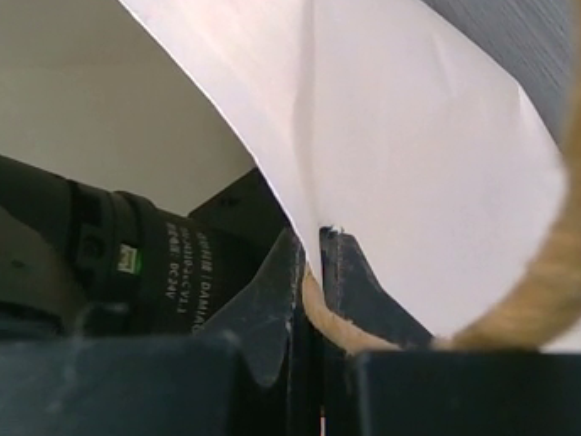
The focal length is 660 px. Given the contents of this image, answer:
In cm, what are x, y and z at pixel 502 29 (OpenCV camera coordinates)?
(12.7, -11.3, 38.1)

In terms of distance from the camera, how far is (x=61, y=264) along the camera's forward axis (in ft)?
0.471

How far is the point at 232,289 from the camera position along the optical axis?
19.2 cm

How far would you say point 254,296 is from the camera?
0.103 metres

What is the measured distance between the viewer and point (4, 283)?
0.120 metres

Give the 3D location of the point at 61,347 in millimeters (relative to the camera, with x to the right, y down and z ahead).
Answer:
(-12, 7, 37)

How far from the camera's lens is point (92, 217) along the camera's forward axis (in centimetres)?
17.1

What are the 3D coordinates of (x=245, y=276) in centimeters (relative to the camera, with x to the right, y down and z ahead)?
(-1.3, 1.7, 19.8)

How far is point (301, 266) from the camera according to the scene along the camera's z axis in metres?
0.119

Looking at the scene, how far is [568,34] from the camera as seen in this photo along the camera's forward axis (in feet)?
1.207

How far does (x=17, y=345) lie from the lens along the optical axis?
1.45 inches

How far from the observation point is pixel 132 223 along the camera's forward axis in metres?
0.179
